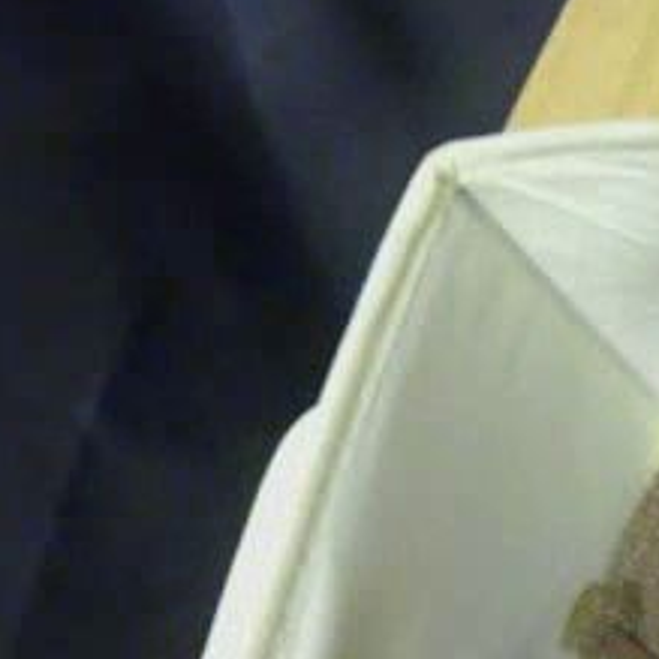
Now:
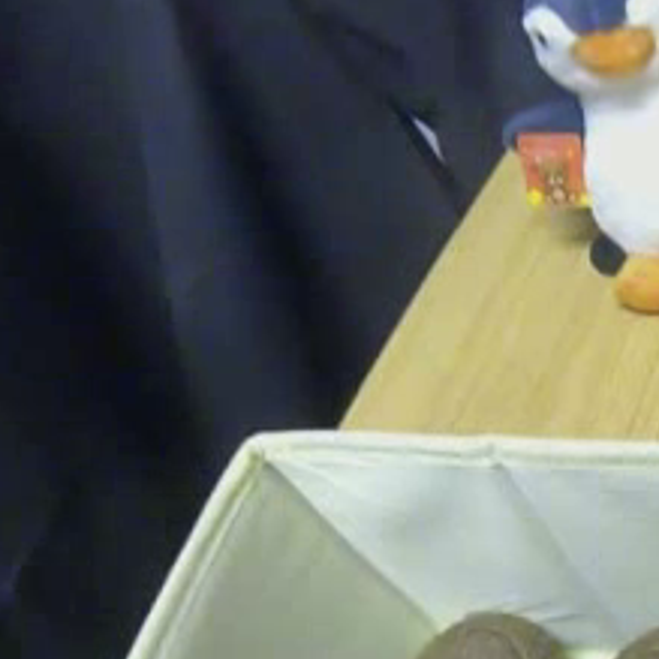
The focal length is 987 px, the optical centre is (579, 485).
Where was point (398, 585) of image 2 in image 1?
[628, 355]
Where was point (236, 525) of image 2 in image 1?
[427, 273]
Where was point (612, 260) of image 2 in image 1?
out of view
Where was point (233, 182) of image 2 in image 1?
out of view
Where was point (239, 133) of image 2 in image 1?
out of view
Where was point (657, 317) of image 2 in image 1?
out of view
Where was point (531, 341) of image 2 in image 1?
out of view
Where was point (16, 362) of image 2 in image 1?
[74, 159]
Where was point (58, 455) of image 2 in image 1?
[137, 260]
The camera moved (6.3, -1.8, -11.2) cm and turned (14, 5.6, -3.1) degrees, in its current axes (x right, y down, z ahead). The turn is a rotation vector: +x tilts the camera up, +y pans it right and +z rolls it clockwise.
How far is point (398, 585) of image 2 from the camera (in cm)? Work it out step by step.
Match in image 1: (628, 355)
Lens distortion: too large to triangulate
Depth by eye ≈ 38.0 cm
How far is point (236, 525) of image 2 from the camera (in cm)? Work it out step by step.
Match in image 1: (427, 273)
Lens distortion: too large to triangulate
Depth by eye ≈ 30.7 cm
